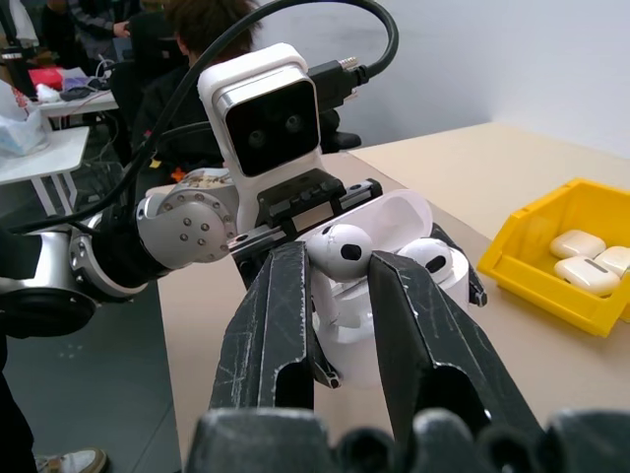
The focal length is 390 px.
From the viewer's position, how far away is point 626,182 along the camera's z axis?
57.3 cm

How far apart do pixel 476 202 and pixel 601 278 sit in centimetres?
21.7

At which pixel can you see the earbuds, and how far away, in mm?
[345,249], 94 mm

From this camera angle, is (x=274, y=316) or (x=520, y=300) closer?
(x=274, y=316)

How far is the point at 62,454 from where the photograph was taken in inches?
37.31

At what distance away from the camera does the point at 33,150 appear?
4.115 feet

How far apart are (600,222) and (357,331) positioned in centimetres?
42.5

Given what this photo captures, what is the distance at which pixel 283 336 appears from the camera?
63 mm

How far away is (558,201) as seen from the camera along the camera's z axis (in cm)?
40.4

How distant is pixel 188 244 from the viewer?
26.1 centimetres

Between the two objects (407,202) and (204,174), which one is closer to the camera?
(407,202)

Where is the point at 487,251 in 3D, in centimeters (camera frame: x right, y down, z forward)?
(17.0, 1.6, 37.0)

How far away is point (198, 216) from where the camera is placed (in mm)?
249

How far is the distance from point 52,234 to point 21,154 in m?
1.199

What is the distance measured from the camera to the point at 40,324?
0.266 m

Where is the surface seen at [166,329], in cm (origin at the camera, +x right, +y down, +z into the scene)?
(-13.8, 9.1, 37.5)

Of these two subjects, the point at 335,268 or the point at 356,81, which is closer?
the point at 335,268

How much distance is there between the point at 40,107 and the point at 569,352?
1.665 meters
